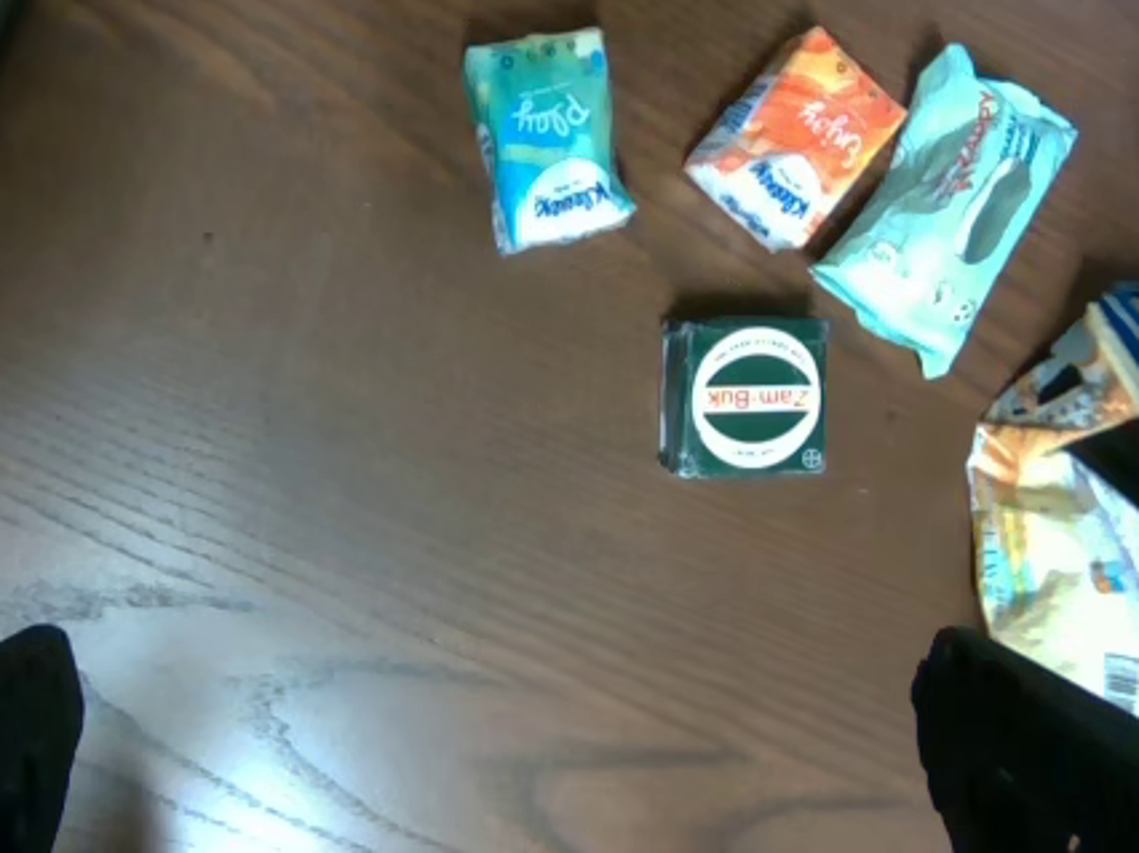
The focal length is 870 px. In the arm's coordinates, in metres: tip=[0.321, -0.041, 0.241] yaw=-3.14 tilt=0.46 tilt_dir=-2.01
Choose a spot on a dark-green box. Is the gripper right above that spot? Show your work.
Dark-green box: at (741, 362)
Going straight down, the gripper lands at: (355, 431)
Error right in the image: about 0.147 m
Error up in the image: about 0.029 m
Image right, in the arm's axes = (cos(yaw), sin(yaw)) = (cos(-3.14), sin(-3.14)) = (-1.000, -0.002)
Image up, in the arm's axes = (-sin(yaw), cos(yaw)) = (0.002, -1.000)
Move = error right * image right + error up * image up = 0.147 * (-1.000, -0.002) + 0.029 * (0.002, -1.000) = (-0.147, -0.029) m
Goal = tip + move = (0.321, -0.041) + (-0.147, -0.029) = (0.174, -0.070) m
Length of the move = sqrt((-0.147)^2 + (-0.029)^2) = 0.150 m
Lined up (within 0.02 m)? 0.150 >= 0.02, so no
